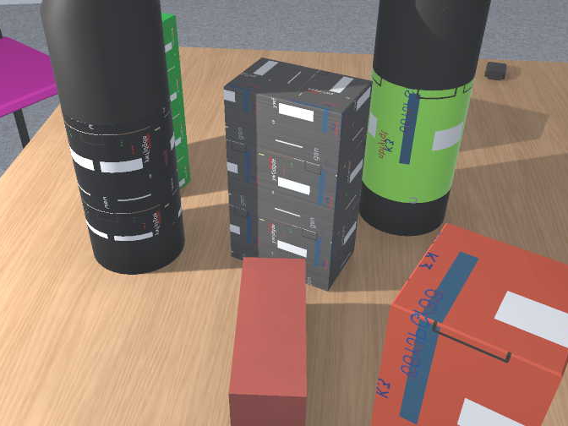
- the box @ (296, 164) distance from viewpoint: 49cm
- camera depth of the plug @ (495, 71): 89cm
- 3D distance between the spot at (138, 137) and the block @ (270, 345): 19cm
